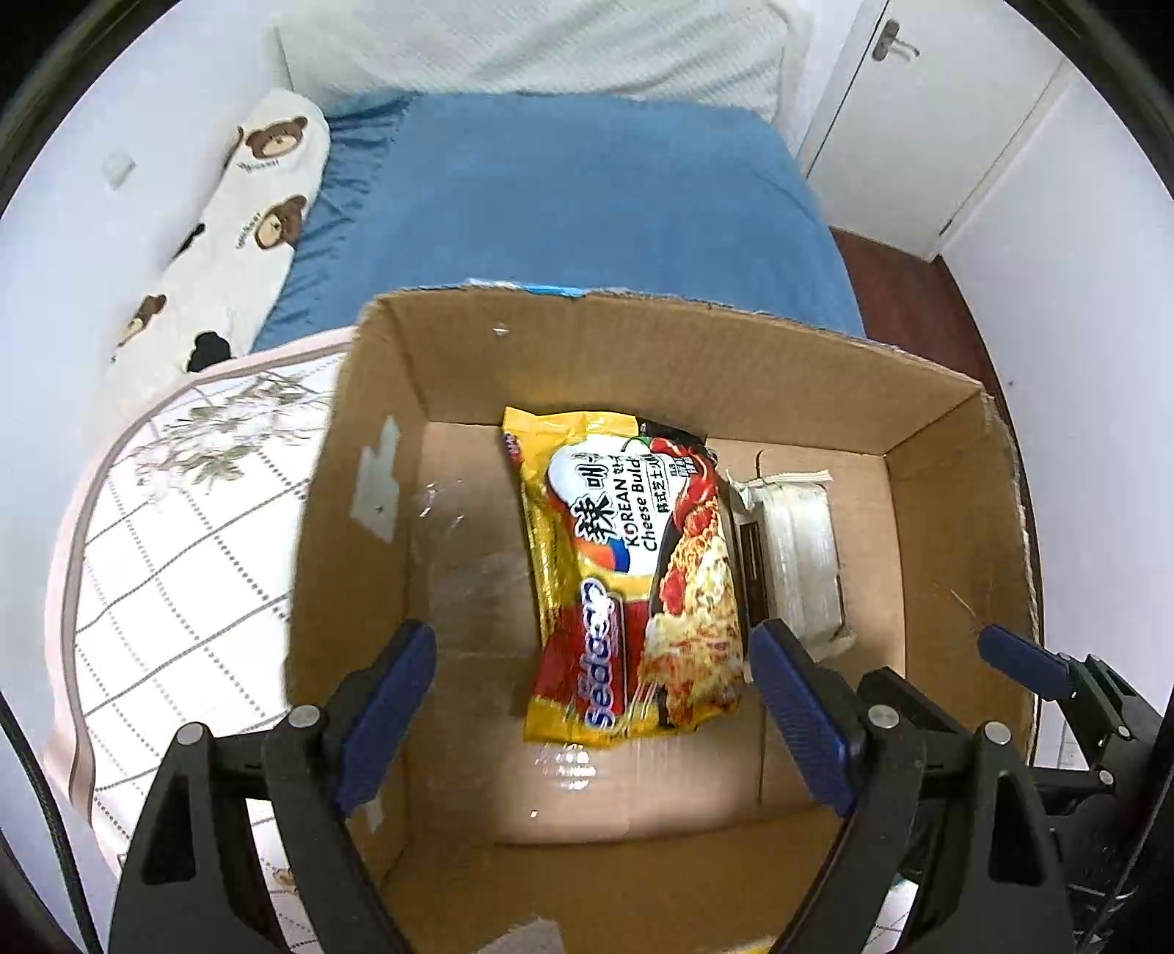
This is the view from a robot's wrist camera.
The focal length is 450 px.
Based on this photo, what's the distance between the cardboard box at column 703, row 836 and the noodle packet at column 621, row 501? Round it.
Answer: ~19 cm
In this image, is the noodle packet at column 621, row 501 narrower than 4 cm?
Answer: no
